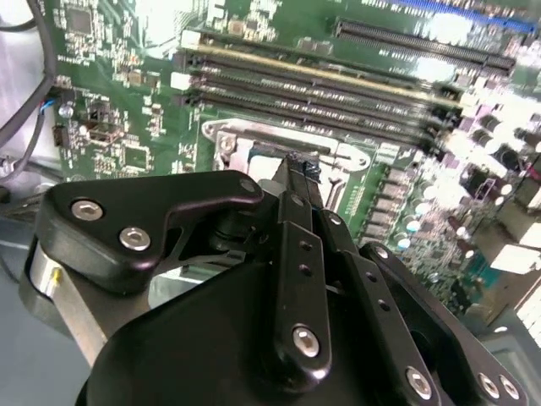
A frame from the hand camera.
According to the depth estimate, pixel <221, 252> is 10.6 centimeters from the camera.
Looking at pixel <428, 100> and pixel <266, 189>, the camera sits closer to pixel <266, 189>.
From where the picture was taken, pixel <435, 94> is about 17.8 centimeters away.
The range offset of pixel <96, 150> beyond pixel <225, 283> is 13.6 centimeters.
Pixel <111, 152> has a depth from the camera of 21.4 centimeters.
